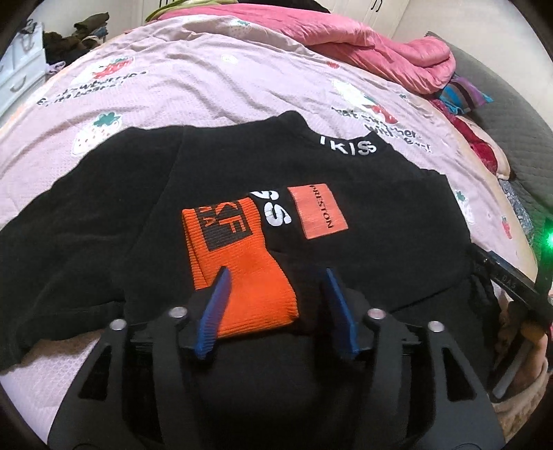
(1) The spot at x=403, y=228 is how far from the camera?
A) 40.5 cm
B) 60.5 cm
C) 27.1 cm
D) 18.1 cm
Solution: D)
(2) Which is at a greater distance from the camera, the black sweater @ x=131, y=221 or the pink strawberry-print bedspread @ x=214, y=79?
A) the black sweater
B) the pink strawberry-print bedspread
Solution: B)
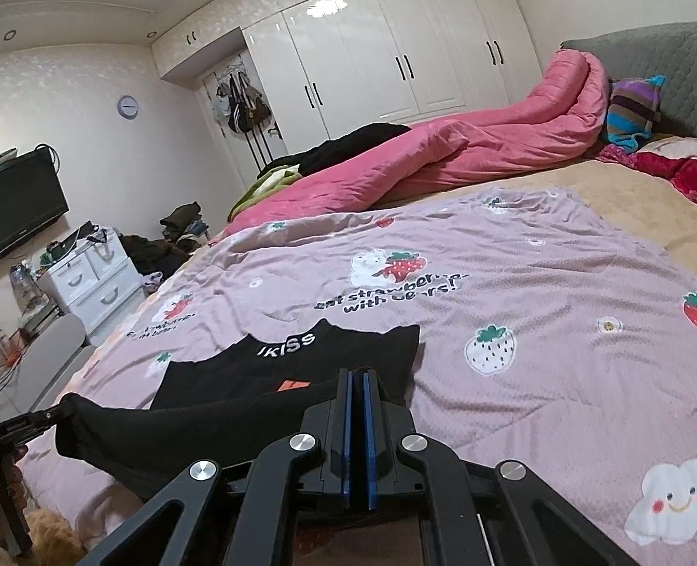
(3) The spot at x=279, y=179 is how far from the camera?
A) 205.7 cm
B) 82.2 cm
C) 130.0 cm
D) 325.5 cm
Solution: C)
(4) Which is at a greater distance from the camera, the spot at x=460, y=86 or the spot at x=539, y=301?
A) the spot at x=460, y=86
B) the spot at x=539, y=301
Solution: A)
